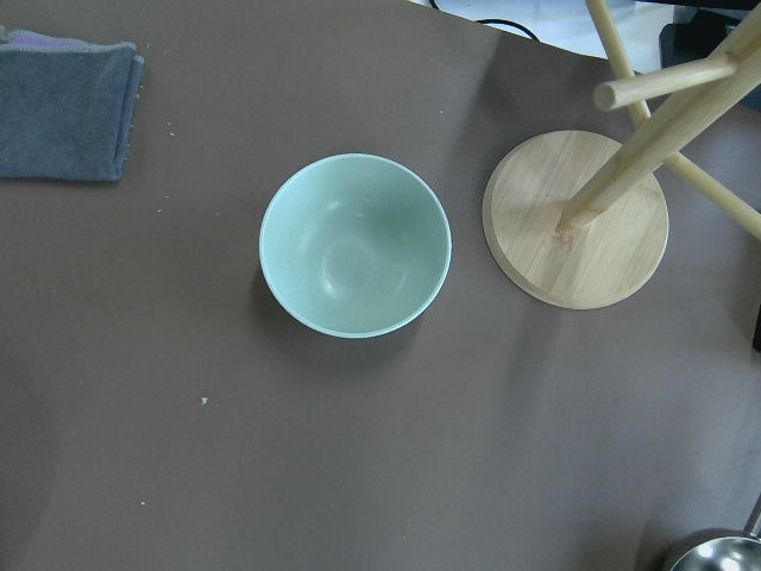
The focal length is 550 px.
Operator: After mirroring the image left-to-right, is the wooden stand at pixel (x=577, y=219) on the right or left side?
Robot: left
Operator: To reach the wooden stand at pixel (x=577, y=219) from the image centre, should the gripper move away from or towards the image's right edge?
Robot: towards
